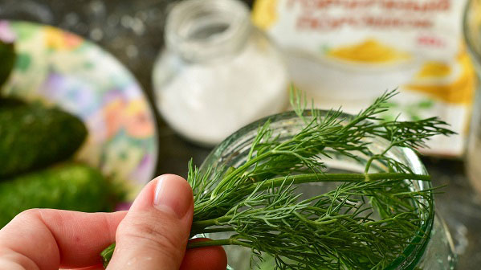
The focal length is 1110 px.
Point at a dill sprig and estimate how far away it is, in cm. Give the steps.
Pixel: (330, 215)
Edge pixels: (103, 254), (429, 177)
Span in the image = sqrt((429 - 103)^2 + (254 - 177)^2) = 335 px
Physical span ≈ 12.4 cm
Distance from the camera = focal length * physical span / span in the image = 1110 * 12.4 / 335 = 41.1 cm
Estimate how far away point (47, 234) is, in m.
0.397
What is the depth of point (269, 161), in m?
0.418
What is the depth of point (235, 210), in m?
0.397
